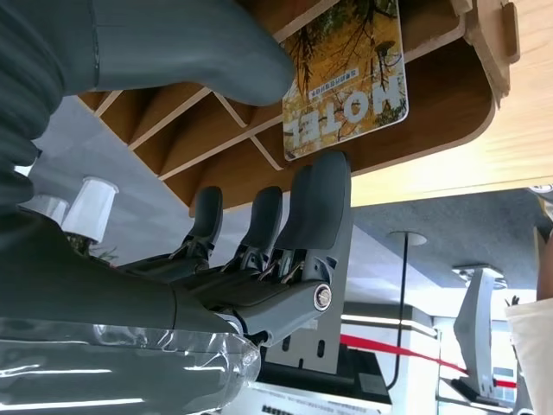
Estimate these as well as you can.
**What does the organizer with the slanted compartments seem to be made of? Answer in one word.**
Wood

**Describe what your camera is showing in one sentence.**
A dark grey robotic hand is near a wooden rack with compartments that holds a card printed with trees and the word HOTEL, with the scene appearing upside down.

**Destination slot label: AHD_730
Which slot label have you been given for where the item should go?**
The item should go to the slot labelled AHD_730.

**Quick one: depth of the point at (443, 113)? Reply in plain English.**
Its depth is about 116 millimeters.

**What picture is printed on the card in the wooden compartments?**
It shows trees with orange and yellow autumn colours.

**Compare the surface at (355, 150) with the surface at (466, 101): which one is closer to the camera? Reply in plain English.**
Pretty sure it's the surface at (466, 101).

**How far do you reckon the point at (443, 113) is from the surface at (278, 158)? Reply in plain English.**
About 72 millimeters.

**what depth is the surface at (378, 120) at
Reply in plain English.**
The surface at (378, 120) sits about 106 millimeters away.

